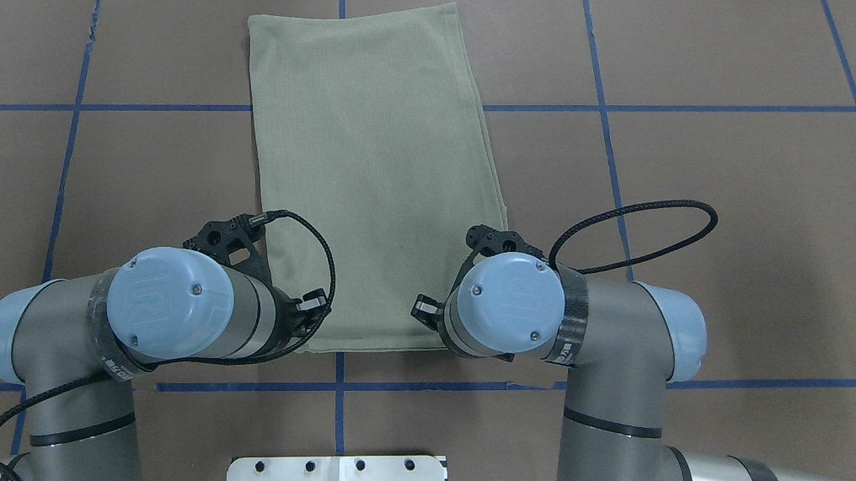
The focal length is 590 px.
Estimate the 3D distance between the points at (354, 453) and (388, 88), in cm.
51.1
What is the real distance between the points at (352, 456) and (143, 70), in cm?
63.9
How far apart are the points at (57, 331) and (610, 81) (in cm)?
83.3
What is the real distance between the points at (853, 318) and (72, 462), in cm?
95.0
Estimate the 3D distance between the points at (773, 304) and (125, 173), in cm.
91.9
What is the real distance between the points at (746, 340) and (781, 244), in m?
0.149
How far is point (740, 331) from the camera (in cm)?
79.1
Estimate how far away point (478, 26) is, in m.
0.939
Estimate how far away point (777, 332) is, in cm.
78.9
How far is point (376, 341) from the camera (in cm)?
74.2
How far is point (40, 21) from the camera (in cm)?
94.4
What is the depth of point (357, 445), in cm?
73.4
